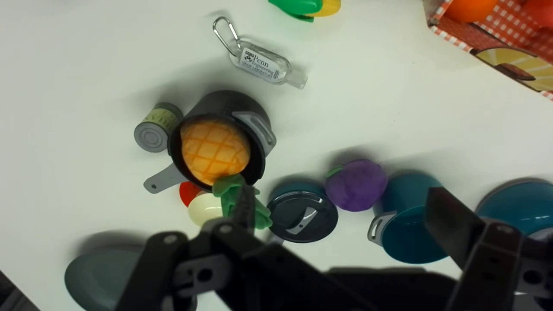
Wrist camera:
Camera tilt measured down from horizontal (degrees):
57
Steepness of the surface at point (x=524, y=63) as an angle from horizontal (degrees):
53
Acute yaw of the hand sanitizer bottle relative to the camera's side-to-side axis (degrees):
29
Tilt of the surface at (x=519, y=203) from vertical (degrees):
18
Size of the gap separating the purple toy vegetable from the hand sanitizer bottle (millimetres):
121
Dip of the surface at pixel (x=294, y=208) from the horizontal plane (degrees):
3
